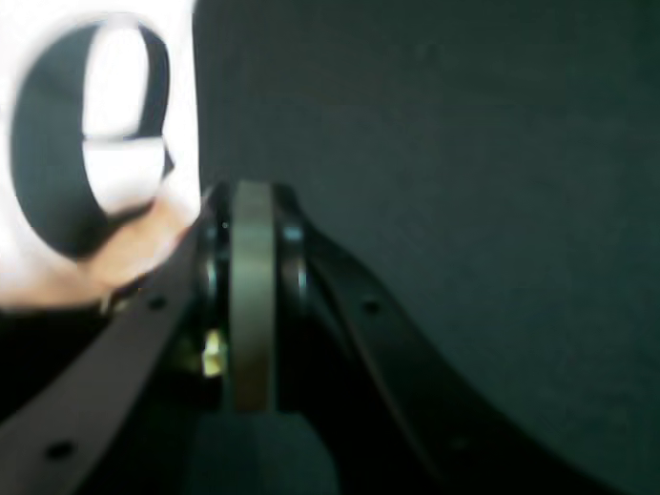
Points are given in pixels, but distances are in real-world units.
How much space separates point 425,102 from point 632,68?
0.091 m

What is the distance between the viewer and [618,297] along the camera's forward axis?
0.720 ft

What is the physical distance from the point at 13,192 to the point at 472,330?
15.3 cm

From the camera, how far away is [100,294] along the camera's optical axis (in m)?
0.137

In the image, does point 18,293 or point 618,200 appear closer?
point 18,293

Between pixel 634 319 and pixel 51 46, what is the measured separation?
229mm

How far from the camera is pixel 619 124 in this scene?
0.698 feet

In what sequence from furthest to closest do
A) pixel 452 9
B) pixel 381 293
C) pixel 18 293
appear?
pixel 452 9, pixel 18 293, pixel 381 293

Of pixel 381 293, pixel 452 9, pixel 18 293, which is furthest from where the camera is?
pixel 452 9

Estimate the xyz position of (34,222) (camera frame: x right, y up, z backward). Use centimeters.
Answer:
(-7.7, 0.7, -12.9)

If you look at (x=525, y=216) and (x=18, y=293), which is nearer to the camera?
(x=18, y=293)

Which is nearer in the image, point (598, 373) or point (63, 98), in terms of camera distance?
point (63, 98)

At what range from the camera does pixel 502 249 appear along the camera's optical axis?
194 millimetres

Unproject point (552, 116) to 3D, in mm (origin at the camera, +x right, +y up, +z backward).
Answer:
(78, 46, -199)

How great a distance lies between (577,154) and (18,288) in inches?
7.60

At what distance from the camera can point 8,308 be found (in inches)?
5.01

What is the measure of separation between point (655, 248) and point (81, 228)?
216 mm

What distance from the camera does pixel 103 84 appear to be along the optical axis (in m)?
0.134

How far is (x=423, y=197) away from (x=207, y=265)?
0.104 meters

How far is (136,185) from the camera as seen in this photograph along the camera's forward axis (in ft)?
0.457

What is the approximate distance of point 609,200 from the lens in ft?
0.701

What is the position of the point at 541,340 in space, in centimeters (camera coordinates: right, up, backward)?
(7.7, -3.5, -20.5)

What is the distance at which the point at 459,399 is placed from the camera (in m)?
0.067
